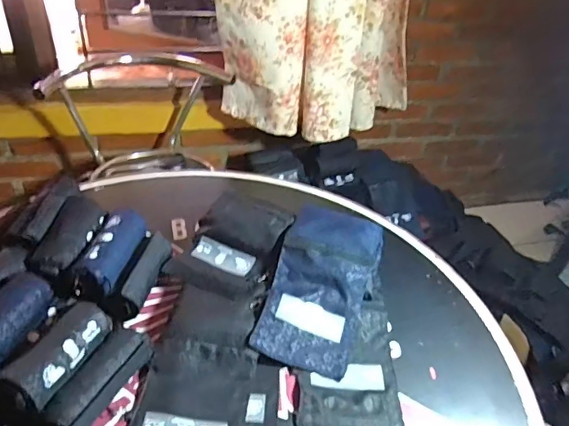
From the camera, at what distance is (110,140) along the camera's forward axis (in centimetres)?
145.4

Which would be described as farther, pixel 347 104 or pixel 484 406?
pixel 347 104

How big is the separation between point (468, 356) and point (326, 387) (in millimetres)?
226

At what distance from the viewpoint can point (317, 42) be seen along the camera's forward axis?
1158 millimetres

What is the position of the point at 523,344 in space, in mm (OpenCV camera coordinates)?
(587, 324, 1169)

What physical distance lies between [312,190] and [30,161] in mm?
906

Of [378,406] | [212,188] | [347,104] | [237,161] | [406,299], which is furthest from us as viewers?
[237,161]

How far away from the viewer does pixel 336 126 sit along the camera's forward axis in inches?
50.52

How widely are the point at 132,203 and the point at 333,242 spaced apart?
0.643 metres

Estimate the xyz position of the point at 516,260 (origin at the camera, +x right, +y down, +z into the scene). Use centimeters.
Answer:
(64.0, 13.2, 131.6)

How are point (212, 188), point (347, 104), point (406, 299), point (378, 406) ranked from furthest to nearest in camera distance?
point (347, 104) > point (212, 188) > point (406, 299) > point (378, 406)

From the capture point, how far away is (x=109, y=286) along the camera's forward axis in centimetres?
67.6

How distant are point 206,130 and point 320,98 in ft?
1.450

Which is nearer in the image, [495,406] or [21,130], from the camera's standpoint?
[495,406]

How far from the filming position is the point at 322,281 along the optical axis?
744 mm

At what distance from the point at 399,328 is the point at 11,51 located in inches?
48.34

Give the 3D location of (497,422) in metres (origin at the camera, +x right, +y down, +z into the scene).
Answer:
(0.279, 0.274, 0.624)

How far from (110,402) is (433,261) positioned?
58.9cm

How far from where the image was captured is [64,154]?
1.418 metres

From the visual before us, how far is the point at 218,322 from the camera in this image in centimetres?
68.5

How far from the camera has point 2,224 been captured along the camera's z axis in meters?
0.707

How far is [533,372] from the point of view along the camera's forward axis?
3.873ft

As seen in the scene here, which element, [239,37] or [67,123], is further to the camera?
[67,123]
